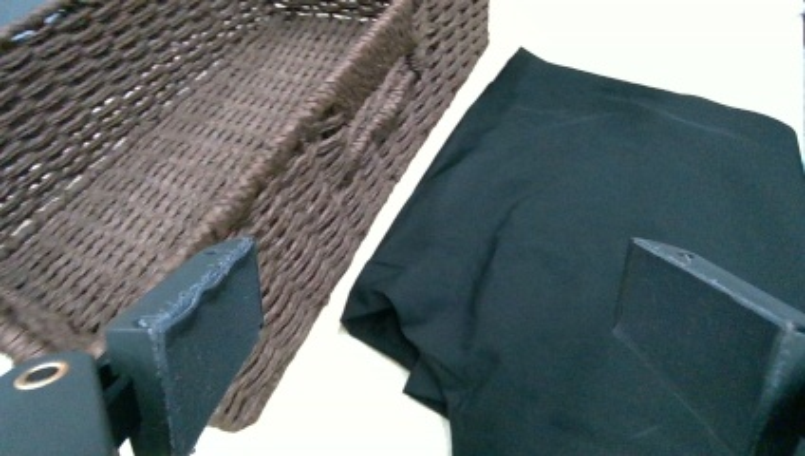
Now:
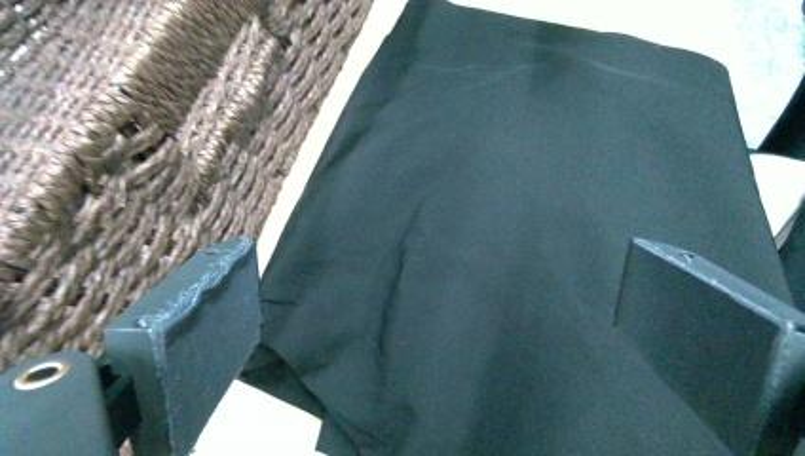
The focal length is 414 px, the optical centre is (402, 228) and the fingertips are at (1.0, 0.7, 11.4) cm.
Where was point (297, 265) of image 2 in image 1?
[408, 240]
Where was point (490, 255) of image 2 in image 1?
[569, 249]
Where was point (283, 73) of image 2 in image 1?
[411, 100]
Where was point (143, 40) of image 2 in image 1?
[346, 58]
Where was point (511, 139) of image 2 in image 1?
[593, 166]
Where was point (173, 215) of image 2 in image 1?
[329, 185]
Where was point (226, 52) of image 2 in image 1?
[387, 74]
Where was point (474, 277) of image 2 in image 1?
[555, 265]
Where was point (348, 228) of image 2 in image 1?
[452, 218]
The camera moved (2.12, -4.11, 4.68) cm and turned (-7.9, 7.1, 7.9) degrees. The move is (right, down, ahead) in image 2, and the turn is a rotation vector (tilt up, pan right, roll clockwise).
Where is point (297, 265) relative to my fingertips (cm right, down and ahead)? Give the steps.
Same point in image 1: (408, 240)
Lens distortion: small
With the camera's turn undone = (408, 240) rotated by (7.9, -7.1, -7.9) degrees = (354, 185)
Shift in y = 185 - 265 = -80 px
Pixels from centre = 185 - 228 = -43 px
Depth = (focal length × move down - pixels from centre × move ahead) / shift = (414 × (-4.11) - (-43) × 4.68) / (-80) = (-1701.54 - (-201.24)) / (-80) = -1500.3 / (-80) = 18.8 cm
Right of the camera = (x - centre x) × depth / focal length = (297 - 402) × 18.8 / 414 = -4.8 cm
Down from the camera = (y - centre y) × depth / focal length = (265 - 228) × 18.8 / 414 = 1.7 cm
From the fingertips = (right, down, depth) - fingertips = (-4.8, 1.7, 18.8) - (1.0, 0.7, 11.4) = (-5.8, 1.0, 7.4) cm
Between the fingers? no
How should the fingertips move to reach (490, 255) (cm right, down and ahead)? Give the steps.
Same point in image 1: (569, 249)
Lens distortion: small
With the camera's turn undone = (569, 249) rotated by (7.9, -7.1, -7.9) degrees = (510, 173)
Shift in y = 173 - 255 = -82 px
Pixels from centre = 173 - 228 = -55 px
Depth = (focal length × move down - pixels from centre × move ahead) / shift = (414 × (-4.11) - (-55) × 4.68) / (-82) = (-1701.54 - (-257.4)) / (-82) = -1444.14 / (-82) = 17.6 cm
Right of the camera = (x - centre x) × depth / focal length = (490 - 402) × 17.6 / 414 = 3.7 cm
Down from the camera = (y - centre y) × depth / focal length = (255 - 228) × 17.6 / 414 = 1.1 cm
From the fingertips = (right, down, depth) - fingertips = (3.7, 1.1, 17.6) - (1.0, 0.7, 11.4) = (2.7, 0.4, 6.2) cm
Between the fingers? no
